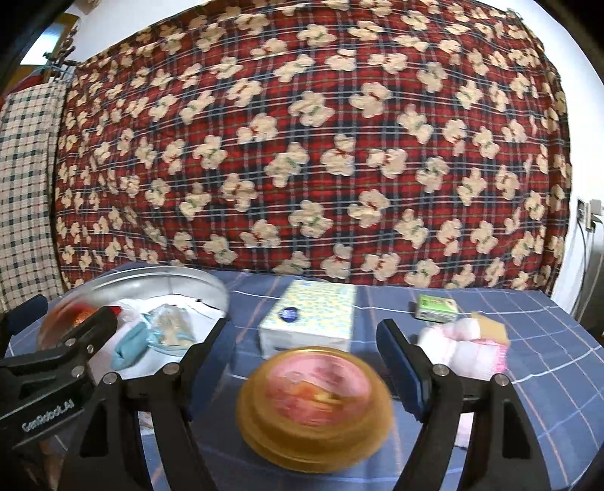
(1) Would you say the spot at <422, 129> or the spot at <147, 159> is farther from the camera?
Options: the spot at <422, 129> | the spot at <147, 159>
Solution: the spot at <147, 159>
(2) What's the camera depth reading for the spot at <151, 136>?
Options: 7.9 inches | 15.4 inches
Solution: 15.4 inches
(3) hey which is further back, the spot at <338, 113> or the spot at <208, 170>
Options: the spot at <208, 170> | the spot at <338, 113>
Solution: the spot at <208, 170>
